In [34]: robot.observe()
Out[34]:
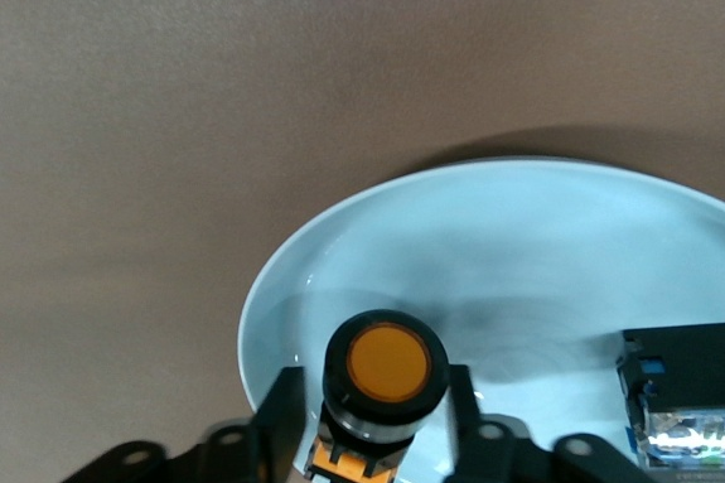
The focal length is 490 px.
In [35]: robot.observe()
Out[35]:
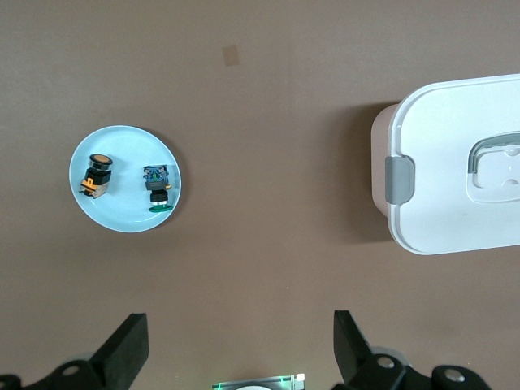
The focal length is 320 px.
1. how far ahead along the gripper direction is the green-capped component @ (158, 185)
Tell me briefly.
The green-capped component @ (158, 185): 36cm.
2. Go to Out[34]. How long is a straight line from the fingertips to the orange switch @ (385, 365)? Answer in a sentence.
The fingertips are 4cm from the orange switch @ (385, 365).
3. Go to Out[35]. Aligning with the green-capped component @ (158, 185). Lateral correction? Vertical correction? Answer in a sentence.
It needs 16cm to the left and 5cm up.
